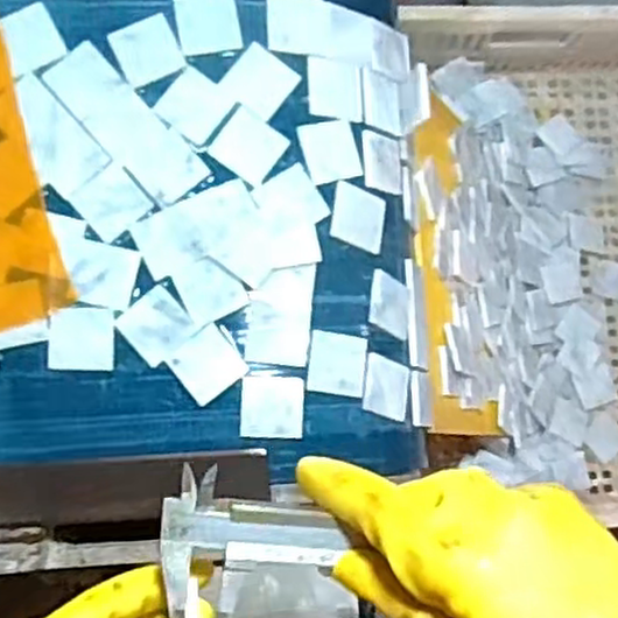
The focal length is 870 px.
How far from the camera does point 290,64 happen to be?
2.209 ft

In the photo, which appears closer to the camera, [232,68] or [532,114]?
[232,68]

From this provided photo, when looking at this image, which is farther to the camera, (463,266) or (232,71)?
(463,266)

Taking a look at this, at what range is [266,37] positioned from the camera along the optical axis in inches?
26.36

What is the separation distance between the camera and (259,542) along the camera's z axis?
360mm

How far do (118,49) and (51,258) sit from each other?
0.162 meters

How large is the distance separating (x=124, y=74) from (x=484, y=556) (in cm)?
47.7

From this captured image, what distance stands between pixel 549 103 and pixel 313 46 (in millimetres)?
442

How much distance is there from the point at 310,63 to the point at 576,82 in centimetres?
47.7

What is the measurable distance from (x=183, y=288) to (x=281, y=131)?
0.458 ft

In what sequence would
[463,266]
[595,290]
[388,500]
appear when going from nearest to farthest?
[388,500] < [463,266] < [595,290]

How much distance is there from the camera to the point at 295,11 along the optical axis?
681mm

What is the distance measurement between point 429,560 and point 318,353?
33.8cm

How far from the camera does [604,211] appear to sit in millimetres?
1016

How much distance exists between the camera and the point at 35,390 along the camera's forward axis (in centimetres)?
63.2

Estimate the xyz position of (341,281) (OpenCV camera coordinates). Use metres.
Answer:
(0.025, -0.020, 0.671)

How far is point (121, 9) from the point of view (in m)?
0.664

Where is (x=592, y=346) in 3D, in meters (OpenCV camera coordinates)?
(0.327, 0.045, 0.984)

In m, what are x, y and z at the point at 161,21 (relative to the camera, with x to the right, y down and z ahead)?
(-0.108, -0.211, 0.665)

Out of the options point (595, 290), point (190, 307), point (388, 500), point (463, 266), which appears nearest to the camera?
point (388, 500)

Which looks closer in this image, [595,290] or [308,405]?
[308,405]

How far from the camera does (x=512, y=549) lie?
12.61 inches

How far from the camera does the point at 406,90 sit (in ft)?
2.414
